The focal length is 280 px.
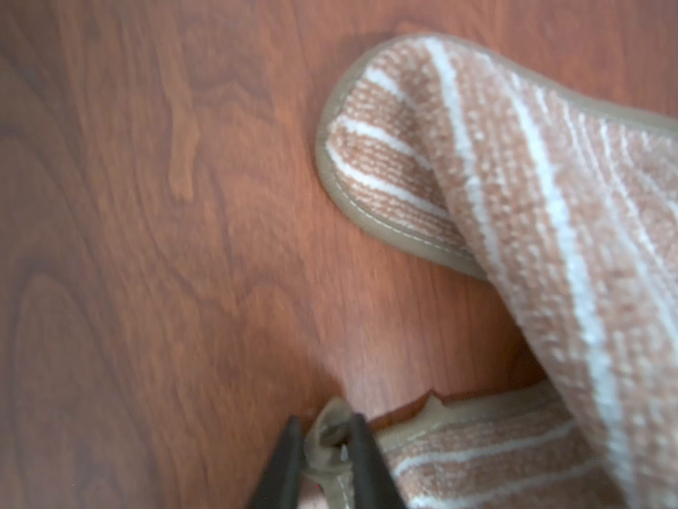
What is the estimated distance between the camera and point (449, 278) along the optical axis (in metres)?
0.108

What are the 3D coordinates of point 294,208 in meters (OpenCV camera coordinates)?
(-0.015, -0.014, 0.096)

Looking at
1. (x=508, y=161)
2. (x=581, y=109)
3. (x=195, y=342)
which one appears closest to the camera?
(x=508, y=161)

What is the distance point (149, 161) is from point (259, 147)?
34mm

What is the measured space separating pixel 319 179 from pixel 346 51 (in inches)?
1.70

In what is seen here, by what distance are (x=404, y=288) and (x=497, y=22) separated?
0.337 ft

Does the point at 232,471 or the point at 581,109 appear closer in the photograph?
the point at 232,471

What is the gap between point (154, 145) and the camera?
8.7 cm

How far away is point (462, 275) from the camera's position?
0.109 m

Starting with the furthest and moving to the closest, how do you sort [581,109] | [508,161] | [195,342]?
[581,109] > [195,342] > [508,161]

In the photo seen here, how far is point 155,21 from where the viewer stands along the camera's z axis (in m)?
0.087

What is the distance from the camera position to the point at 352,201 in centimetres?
9.7

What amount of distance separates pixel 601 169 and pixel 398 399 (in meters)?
0.109

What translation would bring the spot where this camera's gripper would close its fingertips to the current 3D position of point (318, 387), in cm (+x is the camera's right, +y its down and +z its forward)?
(-0.4, -0.9, 0.3)

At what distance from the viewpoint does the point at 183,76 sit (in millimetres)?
89

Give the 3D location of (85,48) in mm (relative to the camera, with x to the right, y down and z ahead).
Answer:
(-76, -57, 83)

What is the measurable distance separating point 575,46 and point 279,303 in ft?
0.502

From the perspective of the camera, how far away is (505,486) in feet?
0.326

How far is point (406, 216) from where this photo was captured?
10.0 cm

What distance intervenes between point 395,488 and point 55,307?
10.4 centimetres

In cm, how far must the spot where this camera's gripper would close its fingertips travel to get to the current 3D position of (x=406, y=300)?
4.6

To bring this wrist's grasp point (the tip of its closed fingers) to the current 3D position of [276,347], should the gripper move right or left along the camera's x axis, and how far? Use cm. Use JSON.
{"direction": "left", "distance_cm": 1.8}

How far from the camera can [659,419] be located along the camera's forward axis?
0.059m

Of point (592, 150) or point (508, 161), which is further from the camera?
point (592, 150)

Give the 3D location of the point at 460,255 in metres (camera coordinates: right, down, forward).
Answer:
(0.044, 0.000, 0.105)

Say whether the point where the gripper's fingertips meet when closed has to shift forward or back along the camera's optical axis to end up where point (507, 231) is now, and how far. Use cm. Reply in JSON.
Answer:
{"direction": "back", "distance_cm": 2.3}

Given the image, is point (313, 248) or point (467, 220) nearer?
point (467, 220)
